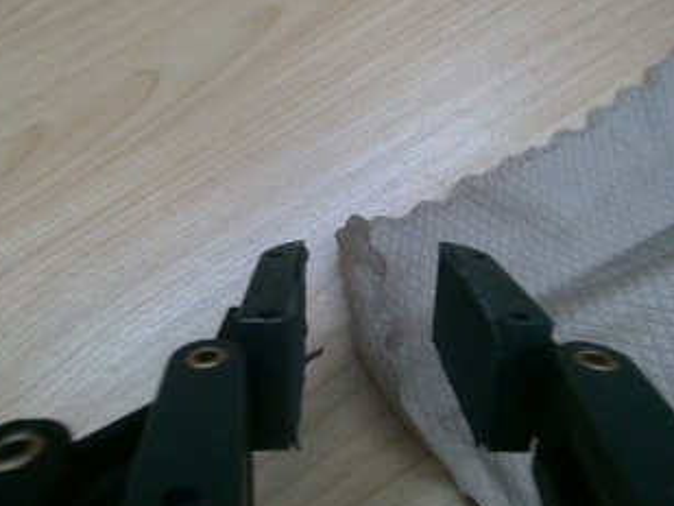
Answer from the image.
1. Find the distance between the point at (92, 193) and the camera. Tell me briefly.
0.146 m or so.
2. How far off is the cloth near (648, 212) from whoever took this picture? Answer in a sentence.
The camera is 0.141 m from the cloth near (648, 212).
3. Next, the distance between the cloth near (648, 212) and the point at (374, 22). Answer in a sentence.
The distance is about 0.109 m.
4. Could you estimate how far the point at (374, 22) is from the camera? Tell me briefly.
Roughly 0.169 m from the viewpoint.
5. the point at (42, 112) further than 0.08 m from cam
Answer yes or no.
yes
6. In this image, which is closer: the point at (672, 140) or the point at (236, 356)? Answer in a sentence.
The point at (236, 356) is closer.
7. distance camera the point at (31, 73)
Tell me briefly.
Around 0.163 m.
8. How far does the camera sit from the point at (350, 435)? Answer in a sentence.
The depth is 0.120 m.
